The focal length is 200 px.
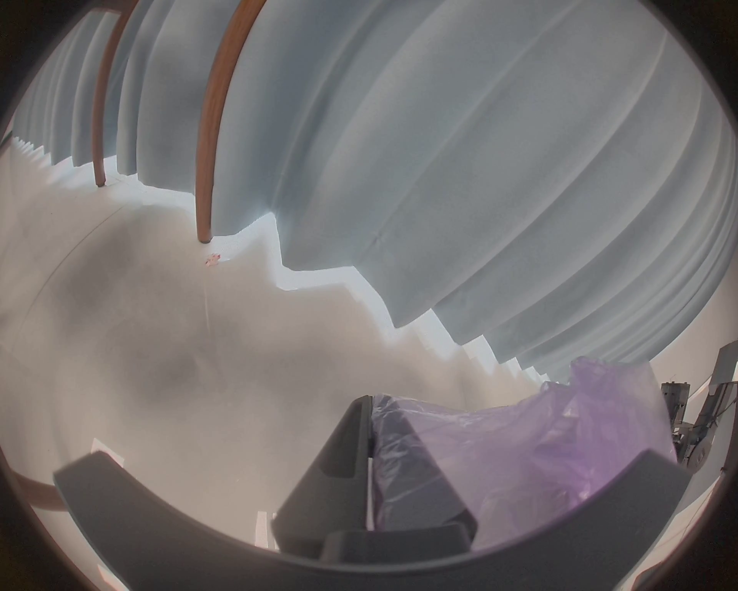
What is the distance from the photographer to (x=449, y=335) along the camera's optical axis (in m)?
0.421

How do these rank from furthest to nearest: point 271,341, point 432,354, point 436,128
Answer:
point 432,354 → point 271,341 → point 436,128

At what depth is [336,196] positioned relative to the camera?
237 millimetres

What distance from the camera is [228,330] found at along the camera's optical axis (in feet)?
0.768

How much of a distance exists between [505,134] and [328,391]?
405mm

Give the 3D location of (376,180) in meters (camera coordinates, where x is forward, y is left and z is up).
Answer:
(0.241, -0.011, 0.151)

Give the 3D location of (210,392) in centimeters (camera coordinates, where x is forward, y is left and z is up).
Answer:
(17.8, 18.2, -11.2)

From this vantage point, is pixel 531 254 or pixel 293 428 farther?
pixel 531 254

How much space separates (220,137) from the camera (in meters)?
0.164

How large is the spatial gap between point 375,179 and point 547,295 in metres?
0.474

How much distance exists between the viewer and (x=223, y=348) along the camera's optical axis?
0.711 ft

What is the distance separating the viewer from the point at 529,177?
0.165m

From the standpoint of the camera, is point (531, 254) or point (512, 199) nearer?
point (512, 199)

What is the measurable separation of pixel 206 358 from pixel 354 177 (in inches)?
11.31

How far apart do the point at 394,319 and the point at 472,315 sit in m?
0.166

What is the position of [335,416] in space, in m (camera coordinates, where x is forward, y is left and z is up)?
(0.244, 0.045, -0.164)

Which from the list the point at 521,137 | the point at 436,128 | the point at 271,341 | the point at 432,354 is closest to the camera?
the point at 521,137

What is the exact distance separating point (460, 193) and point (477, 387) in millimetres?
464

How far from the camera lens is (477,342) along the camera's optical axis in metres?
0.528

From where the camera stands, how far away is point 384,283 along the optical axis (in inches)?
13.21

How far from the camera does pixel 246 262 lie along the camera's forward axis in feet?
1.021

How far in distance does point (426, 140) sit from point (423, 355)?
1.289 ft

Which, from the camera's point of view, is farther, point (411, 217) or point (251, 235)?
point (251, 235)
